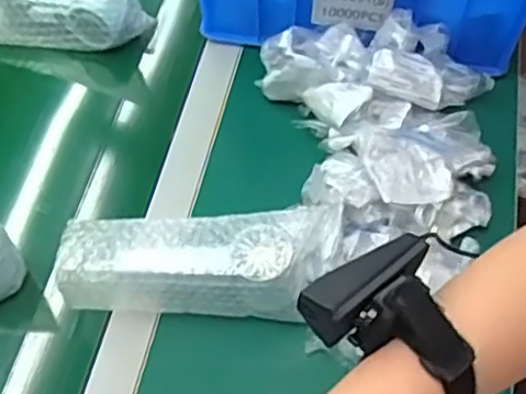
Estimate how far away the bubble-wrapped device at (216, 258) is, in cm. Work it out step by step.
Edges: (54, 265), (338, 263)
Actual size ≈ 23.8 cm
Apparent size = √((338 - 54)² + (265 - 263)²) = 284 px
Focal length ≈ 680 px
Depth = focal length · actual size / apparent size = 680 · 23.8 / 284 = 57.0 cm
